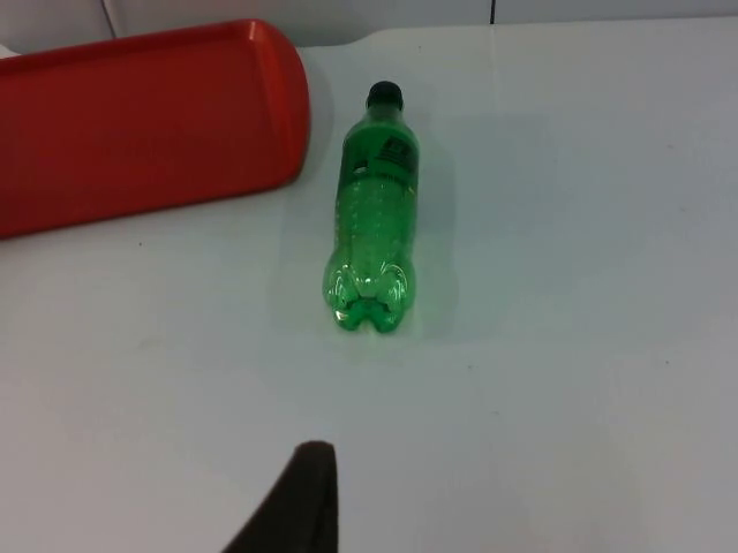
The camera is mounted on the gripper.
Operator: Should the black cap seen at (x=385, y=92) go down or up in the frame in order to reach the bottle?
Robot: Down
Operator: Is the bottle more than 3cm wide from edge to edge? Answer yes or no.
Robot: Yes
